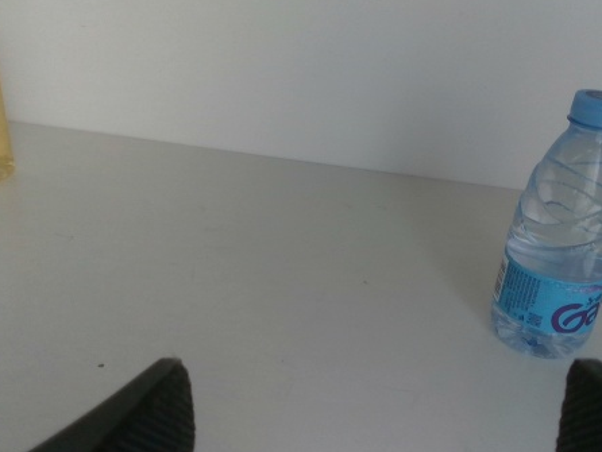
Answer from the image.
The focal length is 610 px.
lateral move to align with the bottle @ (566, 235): right 12 cm
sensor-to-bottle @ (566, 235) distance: 35 cm
